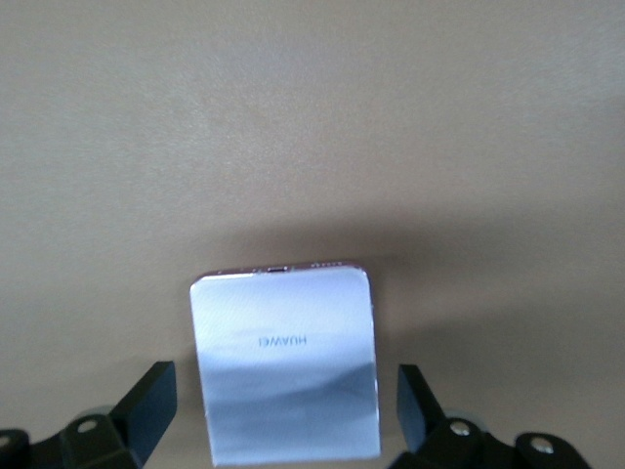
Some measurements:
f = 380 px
How should the jaws travel relative to themselves to get to the small squarish white-lavender phone at (285,366)?
0.1in to the left, 0.3in up and 0.3in back to get there.

